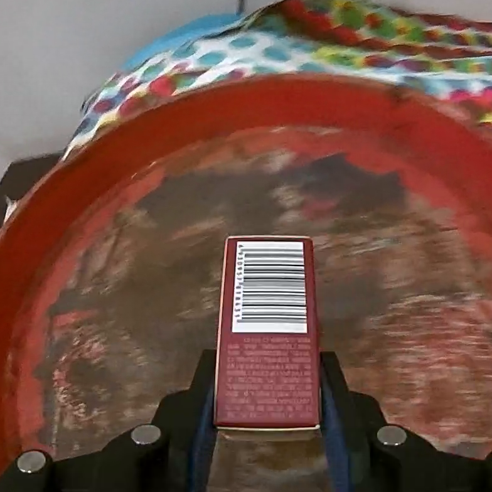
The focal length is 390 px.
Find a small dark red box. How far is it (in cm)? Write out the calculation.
Pixel: (268, 327)
Endpoints: (218, 333), (317, 333)
Apparent size = 317 - 218 = 99 px
Real size ~ 2.8 cm
Distance from the camera = focal length * real size / apparent size = 390 * 2.8 / 99 = 11.0 cm
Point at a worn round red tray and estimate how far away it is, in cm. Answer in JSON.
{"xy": [464, 305], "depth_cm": 16.6}
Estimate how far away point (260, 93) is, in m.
0.24
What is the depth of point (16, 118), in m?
0.51
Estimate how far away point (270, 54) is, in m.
0.29
